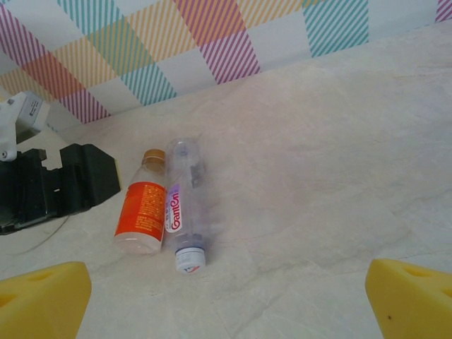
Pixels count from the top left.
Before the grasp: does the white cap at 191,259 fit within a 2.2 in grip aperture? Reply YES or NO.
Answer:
YES.
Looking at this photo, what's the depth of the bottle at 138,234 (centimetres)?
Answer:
The bottle at 138,234 sits about 32.4 cm away.
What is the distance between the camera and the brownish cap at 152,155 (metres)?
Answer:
That's 0.418 m.
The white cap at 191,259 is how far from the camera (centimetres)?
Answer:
The depth is 29.5 cm.
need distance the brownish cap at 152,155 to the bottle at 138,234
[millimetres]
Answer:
It comes to 137 mm.
